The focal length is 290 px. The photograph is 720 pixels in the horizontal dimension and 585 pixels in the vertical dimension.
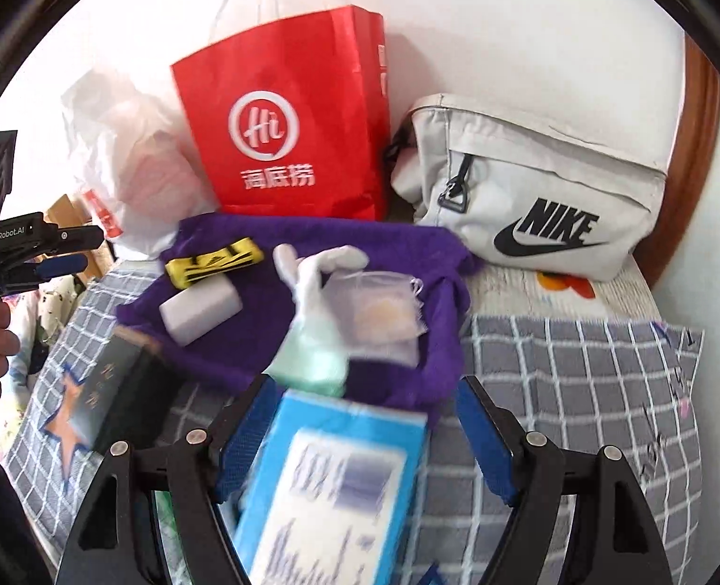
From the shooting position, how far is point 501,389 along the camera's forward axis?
0.679 ft

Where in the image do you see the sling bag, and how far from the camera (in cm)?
(540, 194), 23.3 cm

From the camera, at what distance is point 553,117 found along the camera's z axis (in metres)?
0.273

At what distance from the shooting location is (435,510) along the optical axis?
152 millimetres

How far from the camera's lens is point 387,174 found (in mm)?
332

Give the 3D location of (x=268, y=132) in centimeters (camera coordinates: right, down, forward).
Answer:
(-9.9, -17.2, 26.6)

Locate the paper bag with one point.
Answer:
[285,124]

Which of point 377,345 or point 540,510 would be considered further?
point 377,345

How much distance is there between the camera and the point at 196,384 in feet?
0.770

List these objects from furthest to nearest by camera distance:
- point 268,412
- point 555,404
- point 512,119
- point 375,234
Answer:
1. point 375,234
2. point 512,119
3. point 555,404
4. point 268,412

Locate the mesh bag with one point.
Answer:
(384, 308)

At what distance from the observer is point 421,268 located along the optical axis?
0.920 feet

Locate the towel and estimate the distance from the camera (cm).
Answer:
(266, 308), 28.7 cm

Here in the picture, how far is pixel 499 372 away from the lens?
0.715 ft

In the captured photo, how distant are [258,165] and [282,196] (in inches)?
1.96

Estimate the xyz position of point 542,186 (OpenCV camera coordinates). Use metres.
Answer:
(0.176, -0.105, 0.229)

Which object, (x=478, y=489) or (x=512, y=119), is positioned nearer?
(x=478, y=489)

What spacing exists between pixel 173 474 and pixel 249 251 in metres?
0.273

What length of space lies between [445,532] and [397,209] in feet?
1.184

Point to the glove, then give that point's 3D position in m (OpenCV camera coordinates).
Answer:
[313, 289], at (-0.037, -0.003, 0.234)

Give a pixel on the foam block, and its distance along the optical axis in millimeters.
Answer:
(200, 308), 256 millimeters

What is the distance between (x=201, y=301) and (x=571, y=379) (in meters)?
0.362

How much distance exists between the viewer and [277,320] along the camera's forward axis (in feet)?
0.901
